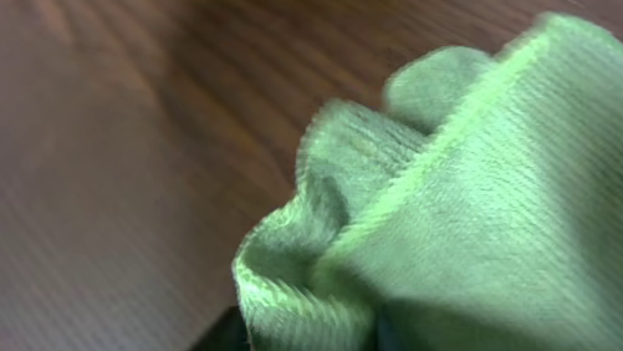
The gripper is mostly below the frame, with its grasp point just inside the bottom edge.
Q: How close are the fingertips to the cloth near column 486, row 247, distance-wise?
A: 2.2 inches
